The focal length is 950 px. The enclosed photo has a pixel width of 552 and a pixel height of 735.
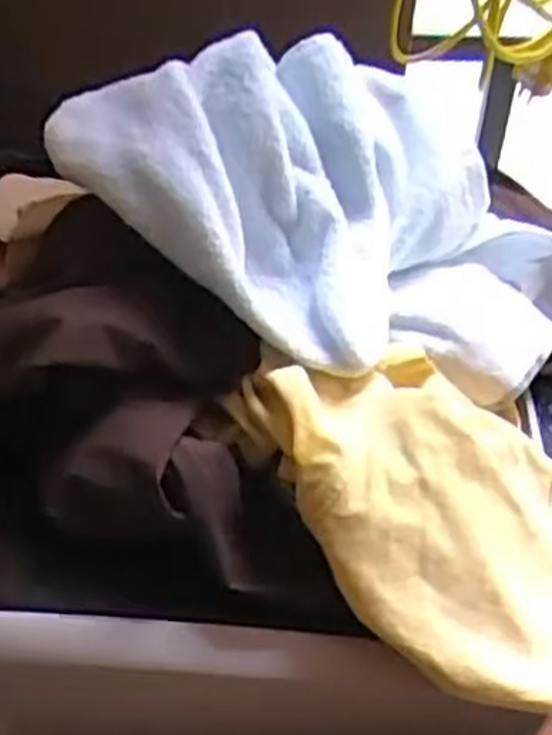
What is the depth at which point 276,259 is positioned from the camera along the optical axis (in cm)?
51.9

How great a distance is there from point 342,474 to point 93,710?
187 mm

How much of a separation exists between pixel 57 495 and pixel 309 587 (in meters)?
0.136

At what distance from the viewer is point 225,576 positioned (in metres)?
0.464

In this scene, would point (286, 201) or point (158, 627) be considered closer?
point (158, 627)

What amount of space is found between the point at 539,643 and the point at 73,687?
0.247 metres

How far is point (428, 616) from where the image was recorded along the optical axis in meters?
0.468

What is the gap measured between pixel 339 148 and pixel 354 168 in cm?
1.5

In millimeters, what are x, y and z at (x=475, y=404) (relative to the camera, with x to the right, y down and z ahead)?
(113, 22, 540)

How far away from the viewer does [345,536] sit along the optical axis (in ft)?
1.499

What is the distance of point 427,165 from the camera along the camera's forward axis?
581mm

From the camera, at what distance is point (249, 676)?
477mm

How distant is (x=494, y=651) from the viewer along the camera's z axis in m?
0.475

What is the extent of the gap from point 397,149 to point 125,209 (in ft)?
0.580

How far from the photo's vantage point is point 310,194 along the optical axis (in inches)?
20.77

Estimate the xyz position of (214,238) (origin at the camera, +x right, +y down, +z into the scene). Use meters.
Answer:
(-0.031, -0.064, 0.488)

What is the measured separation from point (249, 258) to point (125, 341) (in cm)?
8.4

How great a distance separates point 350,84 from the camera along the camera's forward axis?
563 mm

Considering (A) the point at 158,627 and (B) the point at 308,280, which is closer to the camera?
(A) the point at 158,627

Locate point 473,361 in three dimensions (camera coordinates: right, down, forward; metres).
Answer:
(0.113, -0.002, 0.549)
